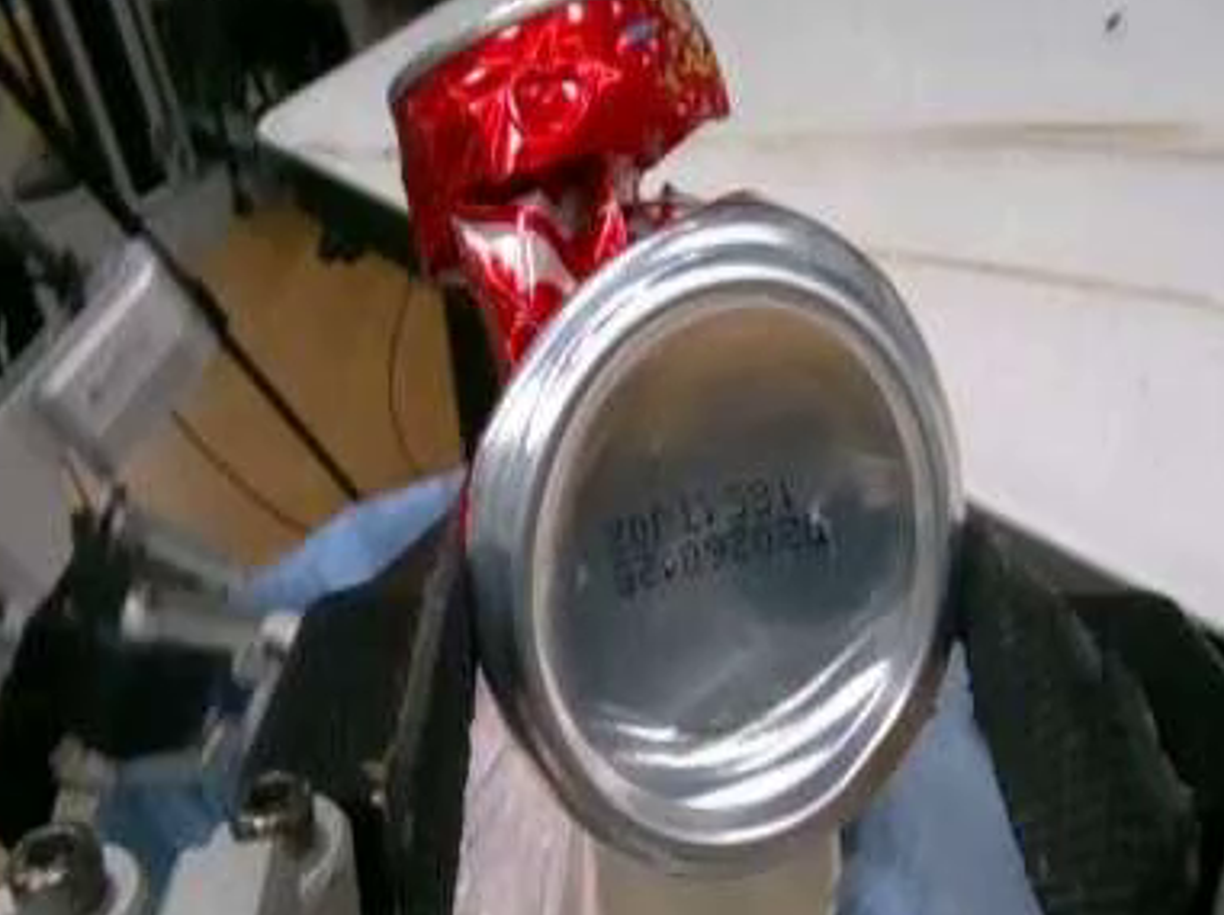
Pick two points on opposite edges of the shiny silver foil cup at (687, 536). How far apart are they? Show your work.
Real span ~ 6.3 cm
Edge pixels: (470, 536), (955, 536)
Span in the image = 955 - 470 = 485 px
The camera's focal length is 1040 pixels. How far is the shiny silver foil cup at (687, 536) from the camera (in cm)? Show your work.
Depth = focal length * real span / span in the image = 1040 * 6.3 / 485 = 13.5 cm
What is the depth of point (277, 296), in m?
2.464
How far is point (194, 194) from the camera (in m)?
2.808
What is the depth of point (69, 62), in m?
2.642
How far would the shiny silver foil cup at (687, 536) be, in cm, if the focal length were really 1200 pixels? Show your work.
Depth = focal length * real span / span in the image = 1200 * 6.3 / 485 = 15.6 cm
